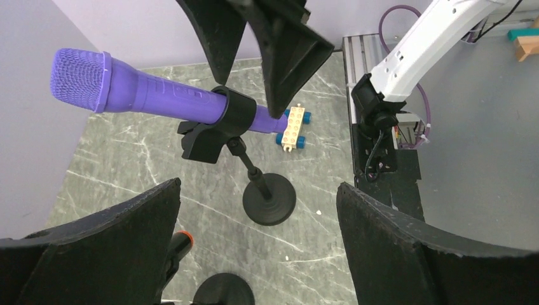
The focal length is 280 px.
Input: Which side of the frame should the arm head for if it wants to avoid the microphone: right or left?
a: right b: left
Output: a
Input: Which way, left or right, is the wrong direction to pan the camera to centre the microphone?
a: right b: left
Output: a
